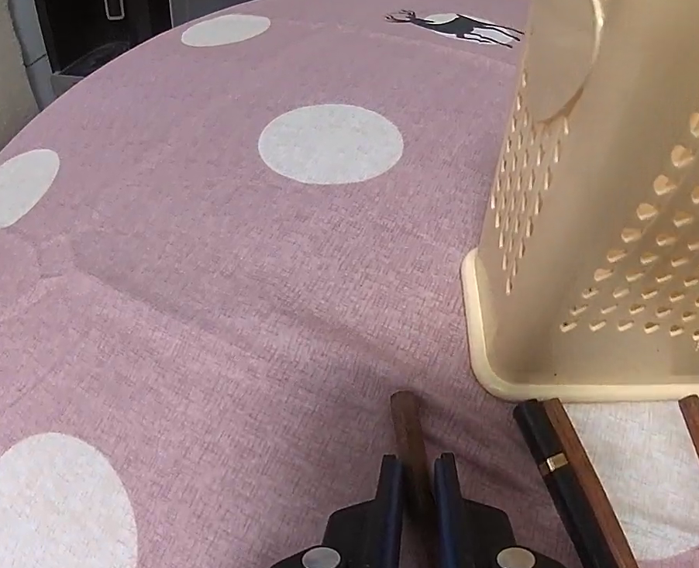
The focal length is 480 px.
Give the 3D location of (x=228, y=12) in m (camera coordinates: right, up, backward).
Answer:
(-0.112, 0.238, -0.359)

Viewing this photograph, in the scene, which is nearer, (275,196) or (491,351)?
(491,351)

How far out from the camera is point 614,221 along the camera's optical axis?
0.080 m

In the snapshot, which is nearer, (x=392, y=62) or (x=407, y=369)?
(x=407, y=369)

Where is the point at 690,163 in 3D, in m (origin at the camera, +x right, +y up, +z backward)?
(0.057, 0.023, -0.065)

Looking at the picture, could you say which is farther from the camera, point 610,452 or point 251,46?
point 251,46

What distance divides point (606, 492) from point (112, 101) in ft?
1.078

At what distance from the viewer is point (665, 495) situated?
4.48 inches

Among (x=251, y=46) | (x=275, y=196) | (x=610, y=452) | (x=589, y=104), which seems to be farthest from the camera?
(x=251, y=46)

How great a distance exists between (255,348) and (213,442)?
1.34 inches

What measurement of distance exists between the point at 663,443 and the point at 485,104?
202 mm

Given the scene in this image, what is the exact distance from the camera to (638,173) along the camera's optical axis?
70mm

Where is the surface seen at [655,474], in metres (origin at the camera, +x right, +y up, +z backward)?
(0.096, -0.059, -0.119)

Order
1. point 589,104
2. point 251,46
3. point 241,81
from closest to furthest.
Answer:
1. point 589,104
2. point 241,81
3. point 251,46

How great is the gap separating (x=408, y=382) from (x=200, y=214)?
0.366 feet

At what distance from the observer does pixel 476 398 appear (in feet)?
0.454

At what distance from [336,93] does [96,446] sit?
0.212 m

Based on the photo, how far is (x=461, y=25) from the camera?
0.341m

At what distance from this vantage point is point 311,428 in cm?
13.4

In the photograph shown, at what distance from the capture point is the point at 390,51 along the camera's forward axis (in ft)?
0.969

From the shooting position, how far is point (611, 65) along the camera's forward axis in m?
0.062

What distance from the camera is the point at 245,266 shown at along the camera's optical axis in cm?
17.3

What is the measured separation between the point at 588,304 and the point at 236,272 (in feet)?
0.392
